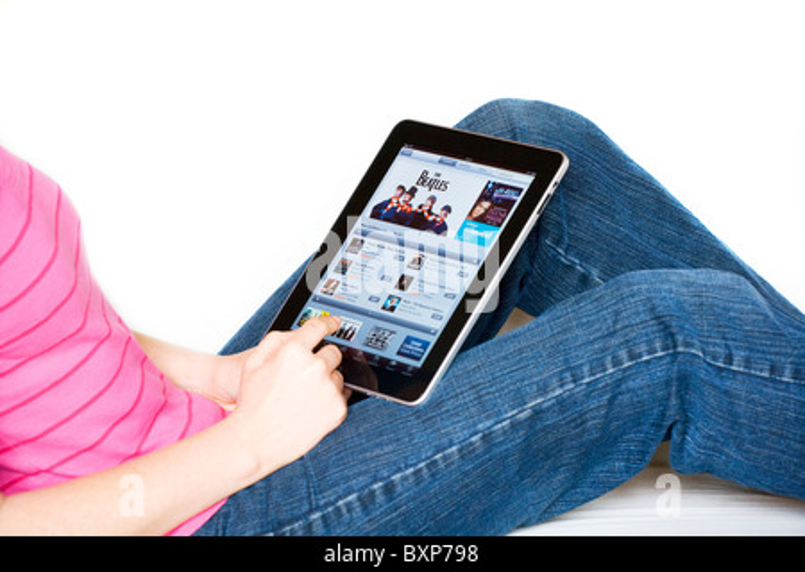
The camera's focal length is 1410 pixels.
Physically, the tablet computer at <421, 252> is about 8.7 inches in length.
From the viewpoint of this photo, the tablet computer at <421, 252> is 43.5 inches away.
